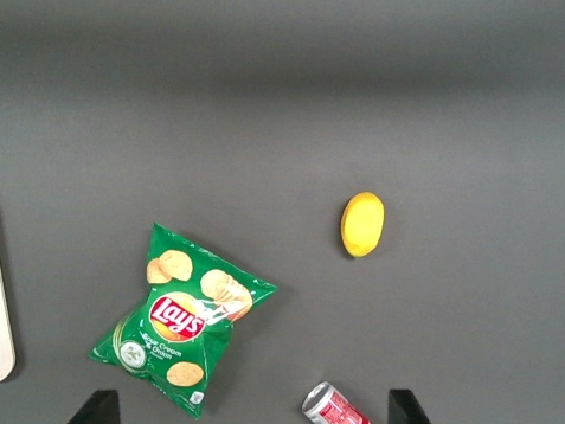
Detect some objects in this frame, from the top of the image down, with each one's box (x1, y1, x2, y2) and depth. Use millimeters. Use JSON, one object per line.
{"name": "yellow lemon", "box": [341, 192, 384, 257], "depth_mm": 535}
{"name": "green chip bag", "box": [89, 224, 276, 418], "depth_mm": 542}

